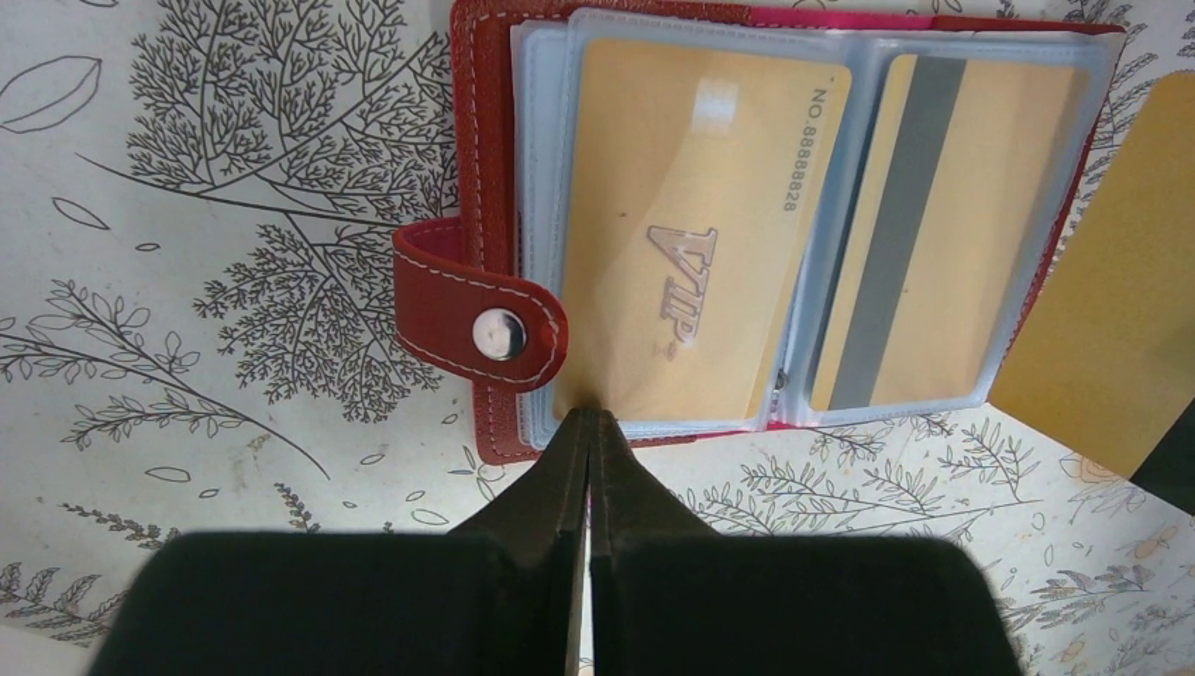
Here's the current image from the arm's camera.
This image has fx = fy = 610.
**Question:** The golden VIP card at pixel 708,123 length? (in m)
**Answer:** 0.083 m

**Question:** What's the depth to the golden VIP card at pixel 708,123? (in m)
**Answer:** 0.118 m

